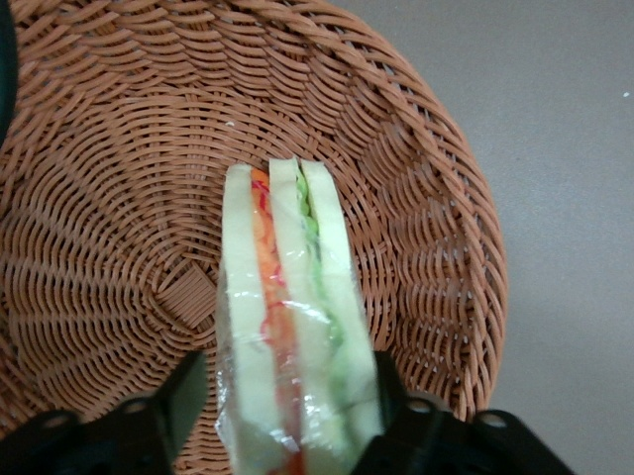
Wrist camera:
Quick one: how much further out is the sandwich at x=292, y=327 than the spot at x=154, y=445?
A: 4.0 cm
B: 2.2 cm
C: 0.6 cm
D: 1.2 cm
A

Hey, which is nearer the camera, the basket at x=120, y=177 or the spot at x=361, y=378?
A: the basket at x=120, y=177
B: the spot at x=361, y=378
B

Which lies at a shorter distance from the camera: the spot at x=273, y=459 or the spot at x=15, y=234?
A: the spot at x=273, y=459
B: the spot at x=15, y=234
A

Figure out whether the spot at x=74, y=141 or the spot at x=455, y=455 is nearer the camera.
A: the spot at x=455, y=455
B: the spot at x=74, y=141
A

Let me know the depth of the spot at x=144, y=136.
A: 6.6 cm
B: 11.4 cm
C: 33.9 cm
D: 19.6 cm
D

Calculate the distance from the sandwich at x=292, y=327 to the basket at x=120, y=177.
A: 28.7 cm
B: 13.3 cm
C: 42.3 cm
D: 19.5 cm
B

